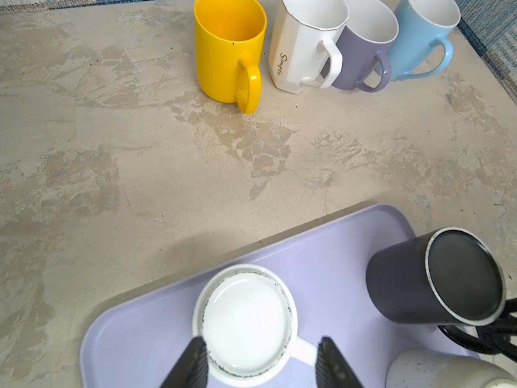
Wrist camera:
**Suppose the picture is reflected across a vertical line. Would the yellow mug at (230, 17) then sit to the right or left of the purple mug at (371, 24)?
A. left B. right**
B.

**So that the arms' paths don't cross, which object should the right-hand arm in the image handle, the yellow mug at (230, 17) or the white mug at (313, 9)?
A. the white mug B. the yellow mug**
A.

